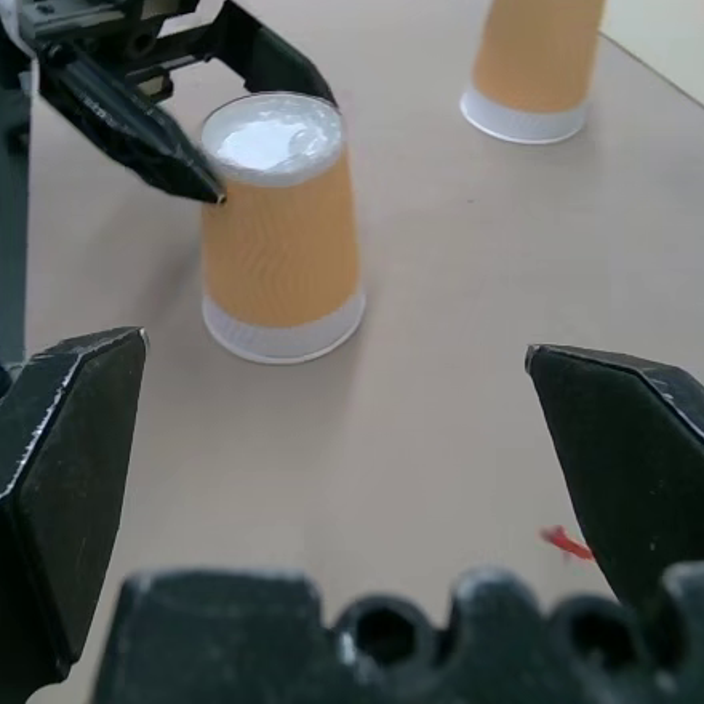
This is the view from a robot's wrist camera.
Okay, and how long is the cup near (284, 296)? Tell me briefly.
=> About 10.7 centimeters.
Looking at the cup near (284, 296), how wide is it? Tell me briefly.
=> Somewhere near 5.9 centimeters.
